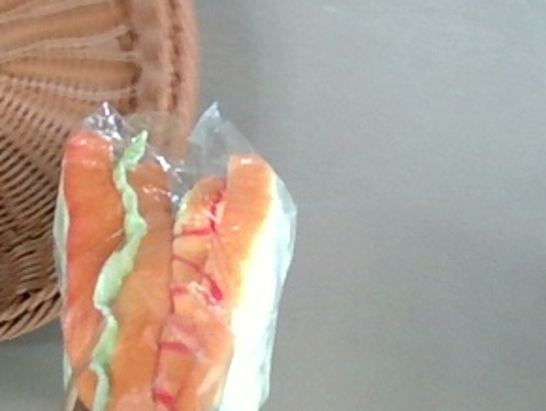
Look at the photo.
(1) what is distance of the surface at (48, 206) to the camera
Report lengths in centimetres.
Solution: roughly 39.2 cm
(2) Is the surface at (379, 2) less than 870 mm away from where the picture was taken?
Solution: yes
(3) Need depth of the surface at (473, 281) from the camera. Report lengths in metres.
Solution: roughly 0.424 m
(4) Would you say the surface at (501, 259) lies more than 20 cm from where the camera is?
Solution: yes
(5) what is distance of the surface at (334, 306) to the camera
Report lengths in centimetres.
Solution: roughly 42.5 cm
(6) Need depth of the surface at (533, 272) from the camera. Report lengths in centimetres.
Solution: roughly 42.3 cm
